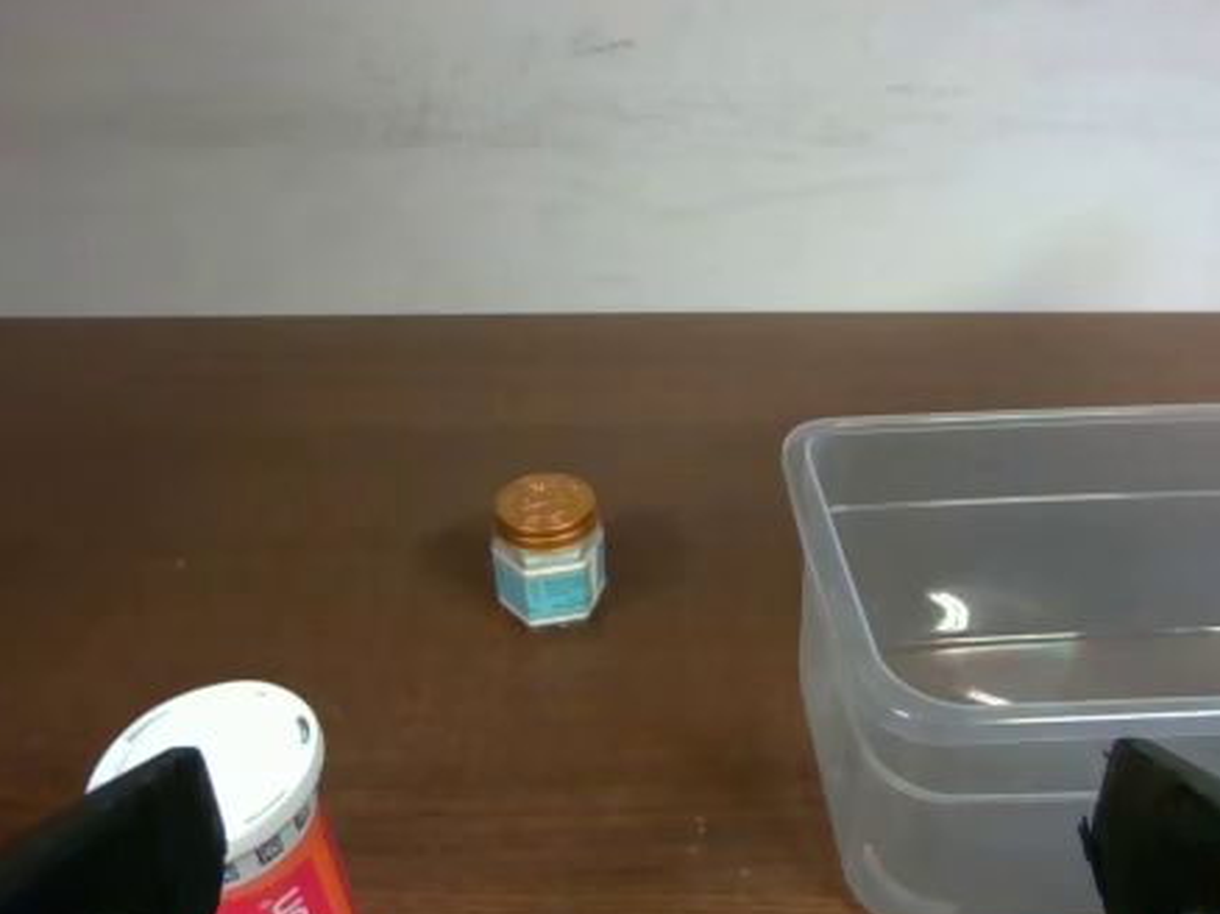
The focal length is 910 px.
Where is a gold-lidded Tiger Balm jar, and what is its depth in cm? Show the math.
Position in the image: (547, 553)
Opposite edges: (548, 475), (548, 625)
Apparent size = 625 - 475 = 150 px
Real size: about 5.9 cm
Depth = focal length * real size / apparent size = 910 * 5.9 / 150 = 35.8 cm
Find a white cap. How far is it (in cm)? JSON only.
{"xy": [246, 720], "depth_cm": 16.3}
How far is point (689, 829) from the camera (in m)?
0.282
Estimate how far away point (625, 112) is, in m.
0.551
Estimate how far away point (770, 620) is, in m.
0.363
